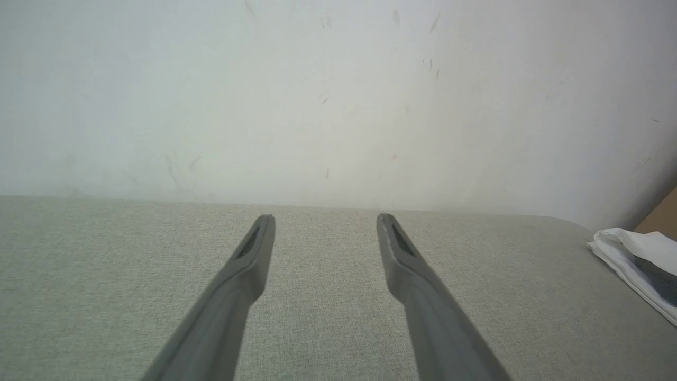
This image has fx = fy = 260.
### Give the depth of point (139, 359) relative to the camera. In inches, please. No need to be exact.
That's 6 in.

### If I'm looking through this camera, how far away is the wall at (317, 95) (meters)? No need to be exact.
Roughly 0.41 m from the viewpoint.

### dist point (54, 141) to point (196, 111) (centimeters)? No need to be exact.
My estimate is 22 cm.

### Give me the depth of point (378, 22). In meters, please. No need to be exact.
0.37 m or so.

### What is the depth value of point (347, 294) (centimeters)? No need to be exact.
Maybe 23 cm.

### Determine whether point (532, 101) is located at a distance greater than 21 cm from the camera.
yes

